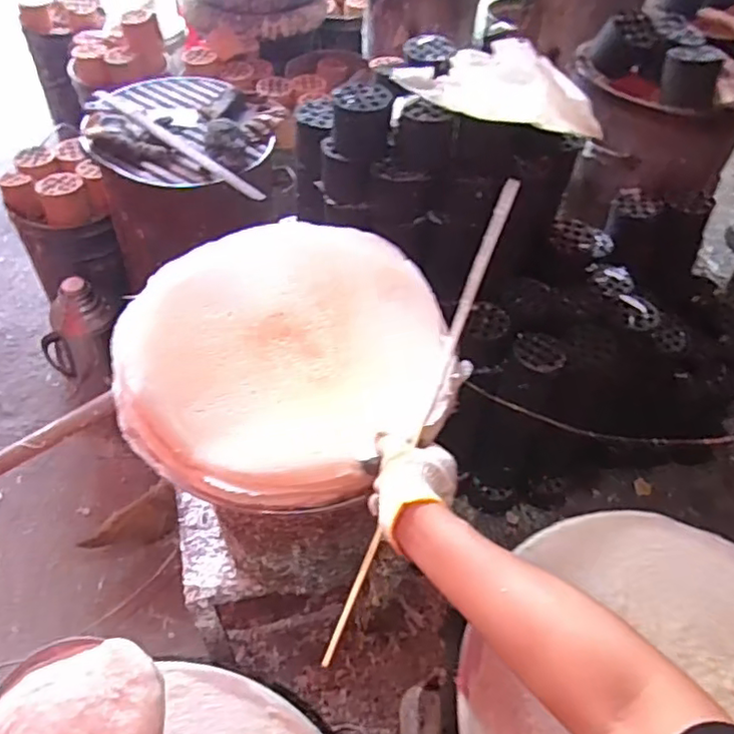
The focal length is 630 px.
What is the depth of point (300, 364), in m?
0.690
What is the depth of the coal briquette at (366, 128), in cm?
105.6
